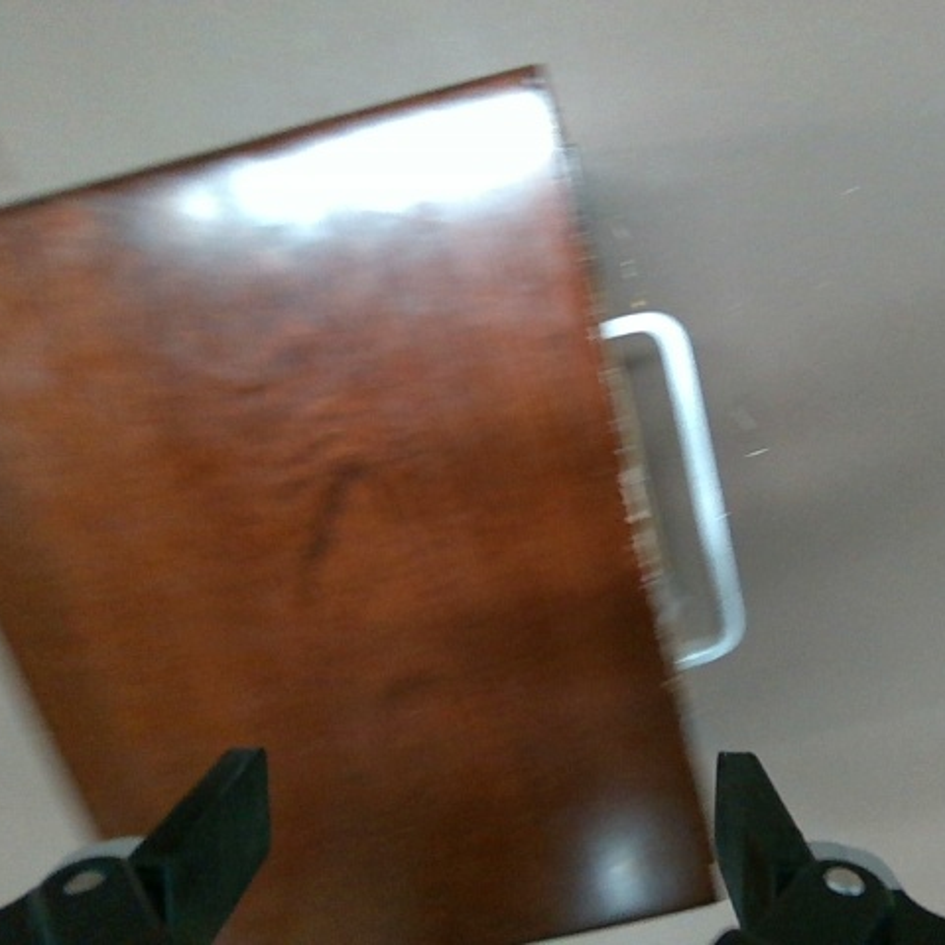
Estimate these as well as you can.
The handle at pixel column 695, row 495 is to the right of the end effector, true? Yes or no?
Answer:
Yes.
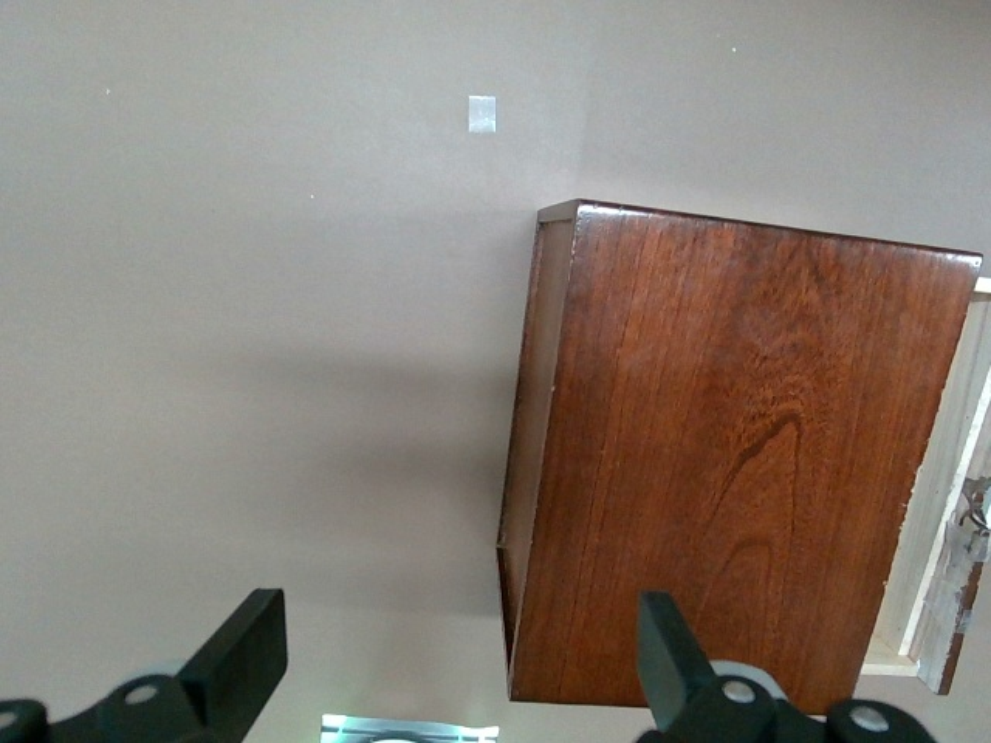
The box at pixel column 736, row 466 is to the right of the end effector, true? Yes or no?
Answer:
Yes.
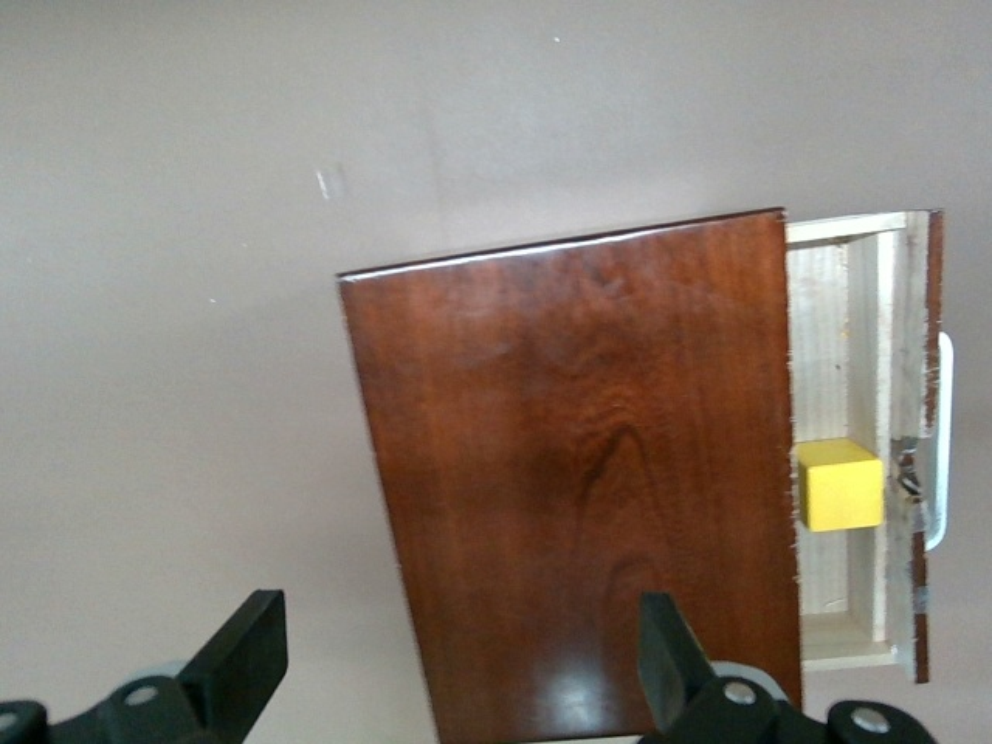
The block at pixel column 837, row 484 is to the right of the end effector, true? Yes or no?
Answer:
Yes.
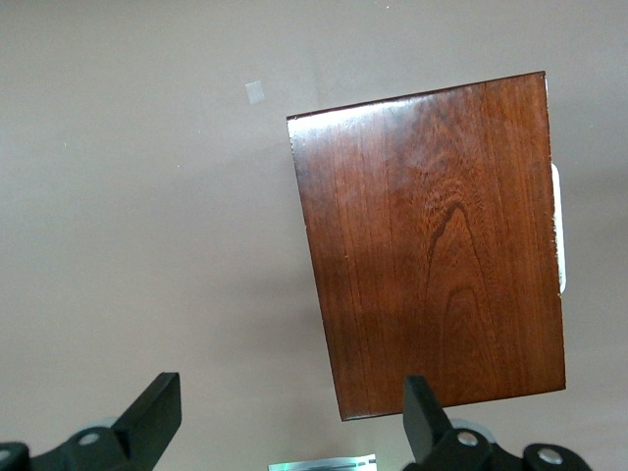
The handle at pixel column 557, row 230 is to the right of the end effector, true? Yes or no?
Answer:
Yes.
